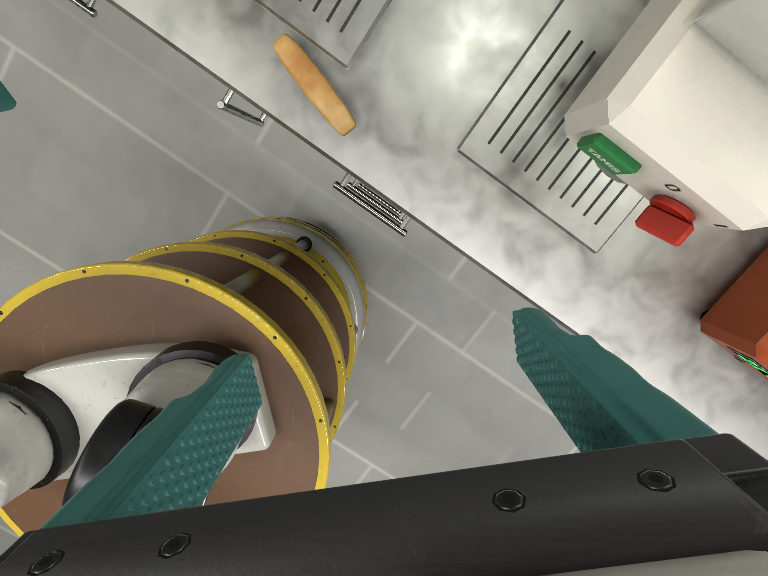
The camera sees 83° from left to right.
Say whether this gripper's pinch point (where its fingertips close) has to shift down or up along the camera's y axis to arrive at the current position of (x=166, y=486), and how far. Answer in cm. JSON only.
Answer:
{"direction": "down", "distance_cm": 2.2}

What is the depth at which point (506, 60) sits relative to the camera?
21.59 inches

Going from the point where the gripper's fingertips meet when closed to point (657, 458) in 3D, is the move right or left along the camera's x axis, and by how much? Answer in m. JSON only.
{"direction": "right", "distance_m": 0.042}

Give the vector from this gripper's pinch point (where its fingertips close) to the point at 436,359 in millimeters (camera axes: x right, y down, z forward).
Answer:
(193, 232, 1399)

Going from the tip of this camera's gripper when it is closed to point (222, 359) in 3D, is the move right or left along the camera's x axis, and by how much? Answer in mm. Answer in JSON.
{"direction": "left", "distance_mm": 214}

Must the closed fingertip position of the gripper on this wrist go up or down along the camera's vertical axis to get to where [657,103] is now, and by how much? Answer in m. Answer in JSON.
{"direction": "up", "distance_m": 0.149}

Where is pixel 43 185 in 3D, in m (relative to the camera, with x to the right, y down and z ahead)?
(-1.160, -0.349, 1.472)

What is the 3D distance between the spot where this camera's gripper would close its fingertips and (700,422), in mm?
115

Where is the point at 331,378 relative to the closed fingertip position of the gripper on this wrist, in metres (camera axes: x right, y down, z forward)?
(-0.107, 0.155, 0.697)

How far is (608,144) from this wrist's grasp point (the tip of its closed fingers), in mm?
252

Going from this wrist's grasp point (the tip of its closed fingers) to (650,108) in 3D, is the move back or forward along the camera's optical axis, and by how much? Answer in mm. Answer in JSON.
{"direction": "forward", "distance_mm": 97}

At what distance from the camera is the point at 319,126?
1.877 feet

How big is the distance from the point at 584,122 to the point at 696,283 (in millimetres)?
417

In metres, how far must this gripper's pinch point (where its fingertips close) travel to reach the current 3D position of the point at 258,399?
0.056

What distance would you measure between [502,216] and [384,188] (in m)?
0.166

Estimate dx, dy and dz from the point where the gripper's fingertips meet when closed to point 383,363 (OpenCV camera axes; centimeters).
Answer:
(-0.2, 24.8, 140.8)

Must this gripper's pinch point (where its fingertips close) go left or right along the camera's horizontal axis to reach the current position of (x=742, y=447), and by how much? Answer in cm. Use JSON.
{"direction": "right", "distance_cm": 6.4}

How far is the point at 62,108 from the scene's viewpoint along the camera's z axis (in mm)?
1413

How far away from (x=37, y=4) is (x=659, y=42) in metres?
1.798

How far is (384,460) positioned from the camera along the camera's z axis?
1.685 m
